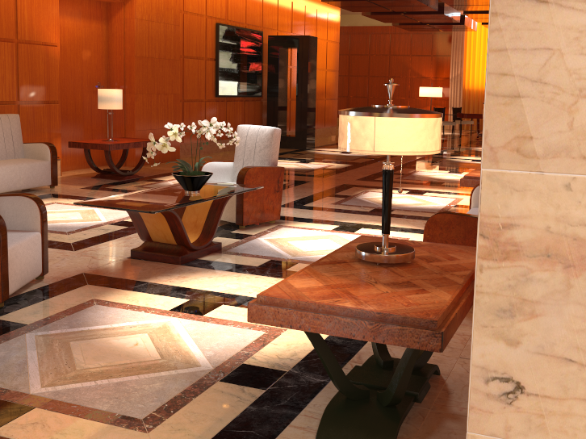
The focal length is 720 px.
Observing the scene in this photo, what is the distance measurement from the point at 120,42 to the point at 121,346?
8.66m

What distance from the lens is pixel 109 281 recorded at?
5041 mm

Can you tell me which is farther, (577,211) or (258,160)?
(258,160)

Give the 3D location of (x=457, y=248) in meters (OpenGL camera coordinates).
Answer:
(0.80, -0.14, -3.46)

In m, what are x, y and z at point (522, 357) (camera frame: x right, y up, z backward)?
(0.50, -0.30, -1.55)

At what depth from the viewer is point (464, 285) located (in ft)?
9.29

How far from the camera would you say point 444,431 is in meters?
2.92

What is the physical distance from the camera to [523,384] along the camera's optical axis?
156 cm

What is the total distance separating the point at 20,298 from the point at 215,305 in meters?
1.24

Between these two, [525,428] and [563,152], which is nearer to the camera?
[563,152]

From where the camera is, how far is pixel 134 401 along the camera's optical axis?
3.17 meters

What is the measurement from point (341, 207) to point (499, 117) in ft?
22.2

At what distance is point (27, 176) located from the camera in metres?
8.74

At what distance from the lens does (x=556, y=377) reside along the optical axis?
1.53 m

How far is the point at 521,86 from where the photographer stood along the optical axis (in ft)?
4.78

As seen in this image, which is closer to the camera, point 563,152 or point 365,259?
point 563,152

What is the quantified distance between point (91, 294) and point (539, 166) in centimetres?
379

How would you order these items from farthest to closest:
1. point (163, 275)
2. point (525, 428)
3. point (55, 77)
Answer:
point (55, 77)
point (163, 275)
point (525, 428)

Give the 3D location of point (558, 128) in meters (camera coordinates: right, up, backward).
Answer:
(0.55, 0.19, -1.44)

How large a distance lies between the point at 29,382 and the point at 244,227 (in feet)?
12.1

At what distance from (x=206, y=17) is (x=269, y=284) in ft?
32.0

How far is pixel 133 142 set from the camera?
33.3ft

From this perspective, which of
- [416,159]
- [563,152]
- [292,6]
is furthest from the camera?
[292,6]
